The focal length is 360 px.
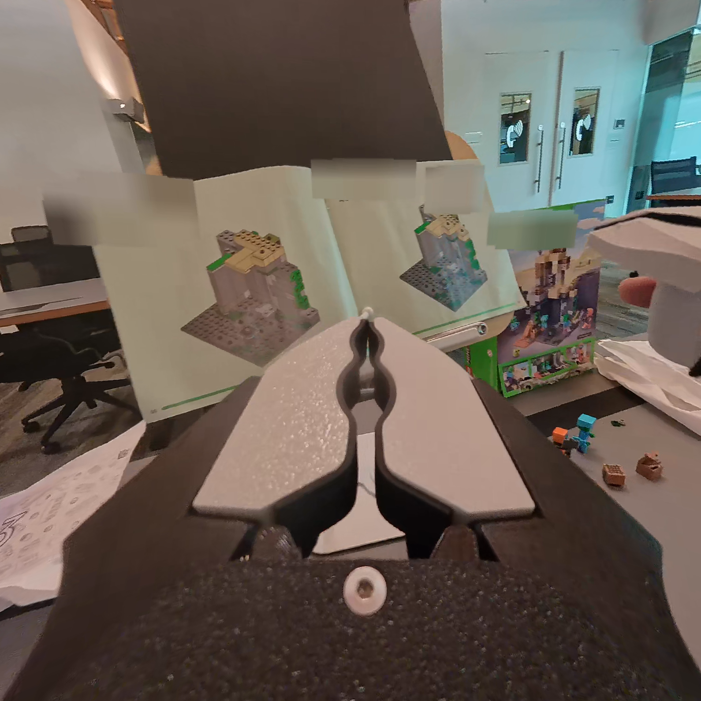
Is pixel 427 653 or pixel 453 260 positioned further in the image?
pixel 453 260

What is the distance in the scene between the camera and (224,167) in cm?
30.3

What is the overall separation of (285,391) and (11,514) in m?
0.472

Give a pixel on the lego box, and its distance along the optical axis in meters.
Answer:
[552, 326], 0.517 meters

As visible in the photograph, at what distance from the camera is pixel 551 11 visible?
13.218 feet

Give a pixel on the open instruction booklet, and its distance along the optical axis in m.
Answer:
[269,280], 0.297 m

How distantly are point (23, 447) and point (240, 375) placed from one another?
7.775ft

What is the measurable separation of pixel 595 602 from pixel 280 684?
45 millimetres

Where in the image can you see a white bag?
(662, 385)

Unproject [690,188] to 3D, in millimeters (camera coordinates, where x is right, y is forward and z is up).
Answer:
(2987, 2907, 1427)

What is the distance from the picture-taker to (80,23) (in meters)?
3.401

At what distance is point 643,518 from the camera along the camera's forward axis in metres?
0.322

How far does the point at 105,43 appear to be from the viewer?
3.945 meters

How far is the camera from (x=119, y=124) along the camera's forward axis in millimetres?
3949

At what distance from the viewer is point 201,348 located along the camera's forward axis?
28.7 centimetres

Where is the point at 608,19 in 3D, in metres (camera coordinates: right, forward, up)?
(3.246, 4.192, 4.156)

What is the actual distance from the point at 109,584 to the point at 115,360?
338.1 centimetres

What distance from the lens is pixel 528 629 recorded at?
4.5cm
